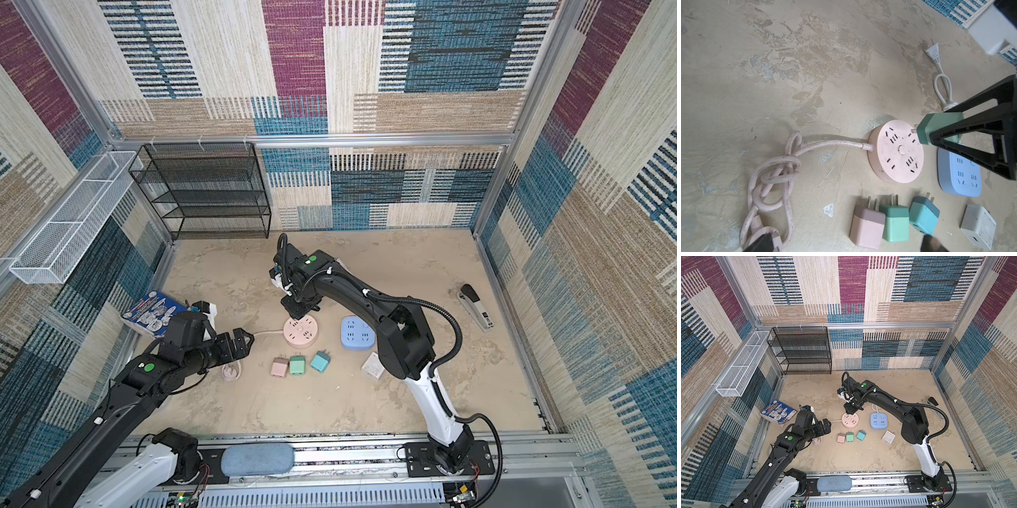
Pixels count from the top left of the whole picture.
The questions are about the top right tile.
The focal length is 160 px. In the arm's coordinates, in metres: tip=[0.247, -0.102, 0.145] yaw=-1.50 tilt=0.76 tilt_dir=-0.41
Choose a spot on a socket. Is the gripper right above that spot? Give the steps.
Socket: at (895, 151)
Going straight down, the gripper lands at: (806, 194)
Error right in the picture ~ 0.138 m
Error up in the picture ~ 0.056 m
Picture right, in the arm's axes = (cos(yaw), sin(yaw)) = (cos(-1.50), sin(-1.50)) = (0.071, -0.997)
Picture up, in the arm's axes = (-sin(yaw), cos(yaw)) = (0.997, 0.071)
Move = error right * picture right + error up * picture up = 0.138 * (0.071, -0.997) + 0.056 * (0.997, 0.071) = (0.066, -0.134) m
New position = tip + move = (0.247, -0.102) + (0.066, -0.134) = (0.313, -0.236) m
Distance to move = sqrt(0.066**2 + (-0.134)**2) = 0.149 m
Lined up (within 0.02 m)? 0.149 >= 0.02, so no
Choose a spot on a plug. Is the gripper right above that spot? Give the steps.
Plug: at (937, 125)
Going straight down, the gripper lands at: (806, 194)
Error right in the picture ~ 0.141 m
Error up in the picture ~ 0.080 m
Picture right, in the arm's axes = (cos(yaw), sin(yaw)) = (cos(-1.50), sin(-1.50)) = (0.071, -0.997)
Picture up, in the arm's axes = (-sin(yaw), cos(yaw)) = (0.997, 0.071)
Move = error right * picture right + error up * picture up = 0.141 * (0.071, -0.997) + 0.080 * (0.997, 0.071) = (0.090, -0.135) m
New position = tip + move = (0.247, -0.102) + (0.090, -0.135) = (0.337, -0.237) m
Distance to move = sqrt(0.090**2 + (-0.135)**2) = 0.162 m
Lined up (within 0.02 m)? 0.162 >= 0.02, so no
